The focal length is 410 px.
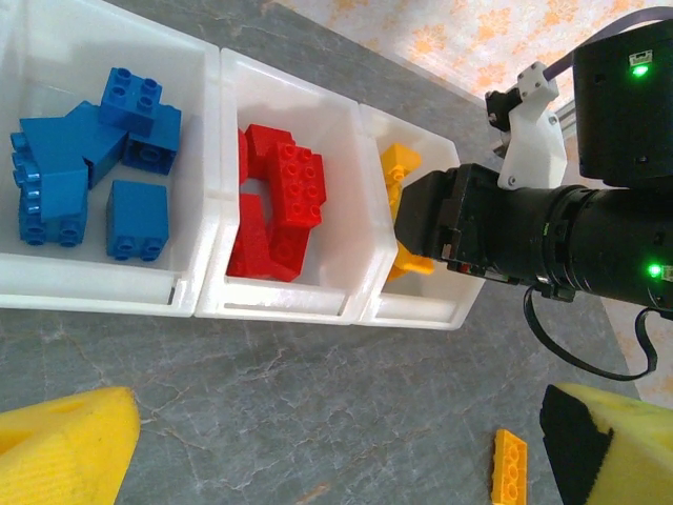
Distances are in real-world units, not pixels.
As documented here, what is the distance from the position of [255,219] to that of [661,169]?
0.753 feet

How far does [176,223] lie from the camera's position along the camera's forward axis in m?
0.274

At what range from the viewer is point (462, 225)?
0.249 metres

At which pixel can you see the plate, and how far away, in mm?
(509, 466), 366 mm

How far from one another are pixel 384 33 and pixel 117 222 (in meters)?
0.489

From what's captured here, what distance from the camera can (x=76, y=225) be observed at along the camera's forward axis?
9.16 inches

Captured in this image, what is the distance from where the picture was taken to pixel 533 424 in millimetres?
425

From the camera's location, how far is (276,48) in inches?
17.82

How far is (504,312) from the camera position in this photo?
48.1cm

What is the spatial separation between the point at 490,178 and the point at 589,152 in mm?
72

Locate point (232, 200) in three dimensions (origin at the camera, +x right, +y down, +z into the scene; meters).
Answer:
(-0.057, -0.031, 0.239)

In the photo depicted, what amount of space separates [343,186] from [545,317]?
1.158 ft

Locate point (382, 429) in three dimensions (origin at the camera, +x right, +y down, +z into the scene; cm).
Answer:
(4.0, 13.9, 32.5)

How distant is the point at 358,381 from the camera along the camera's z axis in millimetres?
332

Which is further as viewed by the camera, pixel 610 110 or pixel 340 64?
pixel 340 64

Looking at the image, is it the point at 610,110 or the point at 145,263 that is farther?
the point at 145,263

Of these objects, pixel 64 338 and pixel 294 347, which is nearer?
pixel 64 338

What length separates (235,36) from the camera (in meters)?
0.424
